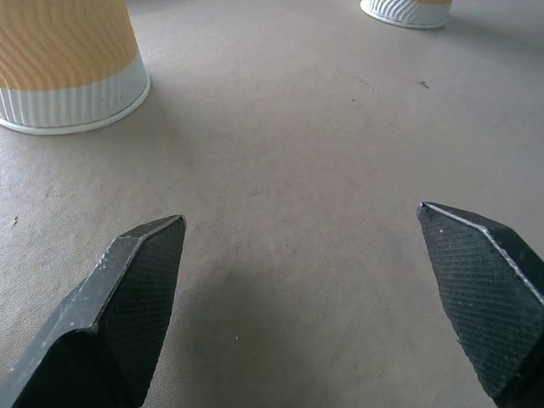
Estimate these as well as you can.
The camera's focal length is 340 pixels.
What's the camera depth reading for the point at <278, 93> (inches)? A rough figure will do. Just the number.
7
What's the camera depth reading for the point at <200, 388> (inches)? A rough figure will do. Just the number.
3
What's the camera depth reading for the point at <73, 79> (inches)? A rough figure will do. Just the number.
5
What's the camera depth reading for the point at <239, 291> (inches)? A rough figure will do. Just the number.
4
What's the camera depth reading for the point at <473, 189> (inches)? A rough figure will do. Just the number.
6
